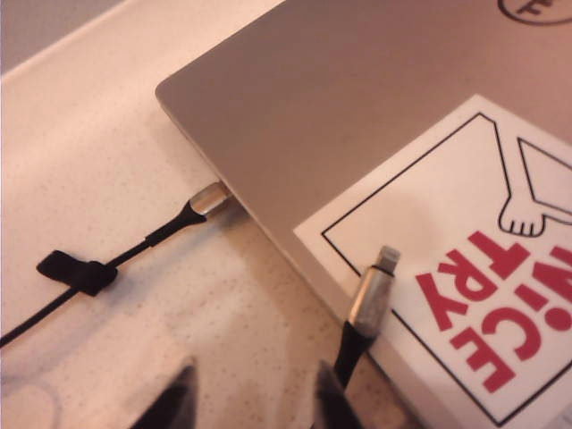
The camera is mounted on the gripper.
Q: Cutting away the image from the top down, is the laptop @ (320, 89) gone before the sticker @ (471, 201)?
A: yes
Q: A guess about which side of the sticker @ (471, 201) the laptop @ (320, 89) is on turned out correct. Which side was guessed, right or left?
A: left
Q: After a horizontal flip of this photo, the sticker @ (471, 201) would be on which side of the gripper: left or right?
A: left
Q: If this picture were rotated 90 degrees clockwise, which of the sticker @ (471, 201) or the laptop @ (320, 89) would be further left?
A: the sticker
